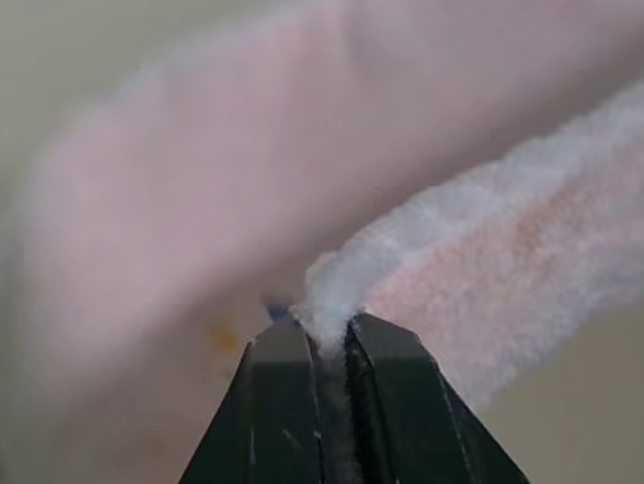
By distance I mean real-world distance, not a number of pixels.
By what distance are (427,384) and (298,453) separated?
0.053 feet

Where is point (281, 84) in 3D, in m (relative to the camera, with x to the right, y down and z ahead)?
(-0.013, -0.050, 0.230)

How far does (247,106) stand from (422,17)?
0.238 ft

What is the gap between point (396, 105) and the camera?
22.8 cm

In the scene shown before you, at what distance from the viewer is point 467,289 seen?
11.6 cm

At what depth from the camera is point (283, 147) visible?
0.707ft

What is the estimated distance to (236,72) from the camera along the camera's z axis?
23.2 cm

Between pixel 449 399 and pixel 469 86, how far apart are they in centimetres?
17.6

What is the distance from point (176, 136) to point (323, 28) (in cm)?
6.8

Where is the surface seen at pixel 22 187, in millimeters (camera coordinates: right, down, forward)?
(-86, -16, 201)

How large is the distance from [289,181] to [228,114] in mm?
32

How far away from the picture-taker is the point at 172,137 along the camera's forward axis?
0.705ft

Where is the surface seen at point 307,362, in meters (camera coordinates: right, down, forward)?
(-0.002, 0.013, 0.079)

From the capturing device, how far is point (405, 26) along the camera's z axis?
250 mm

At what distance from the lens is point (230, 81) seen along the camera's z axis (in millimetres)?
230

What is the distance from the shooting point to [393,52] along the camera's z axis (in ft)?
0.794

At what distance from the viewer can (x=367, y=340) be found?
0.271ft
